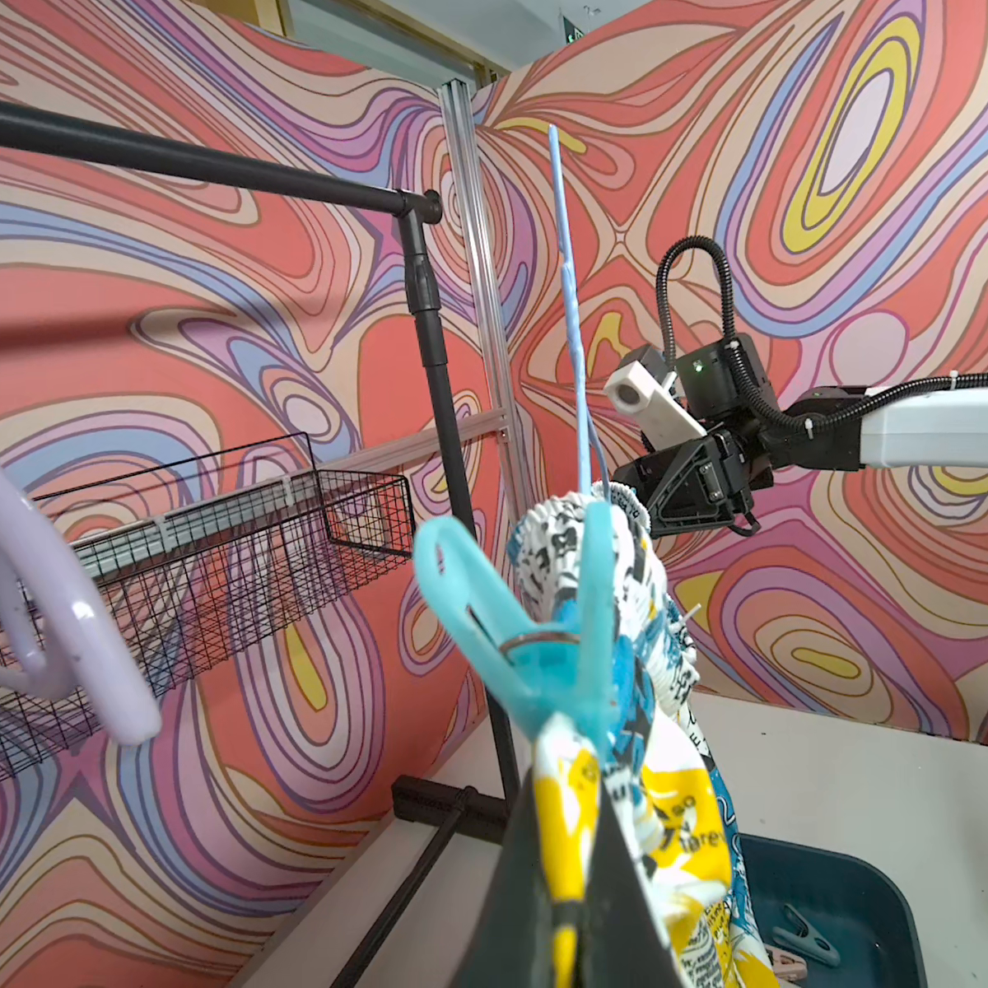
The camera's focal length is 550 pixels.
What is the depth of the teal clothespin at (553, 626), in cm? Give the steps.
Actual span ≈ 2.9 cm
Opposite edges: (445, 629), (614, 625)
Apparent span = sqrt((614 - 445)^2 + (629 - 625)^2) = 169 px
Depth = focal length * actual span / apparent span = 550 * 2.9 / 169 = 9.4 cm
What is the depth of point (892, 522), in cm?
74.2
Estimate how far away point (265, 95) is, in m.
0.651
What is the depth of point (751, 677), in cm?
91.1
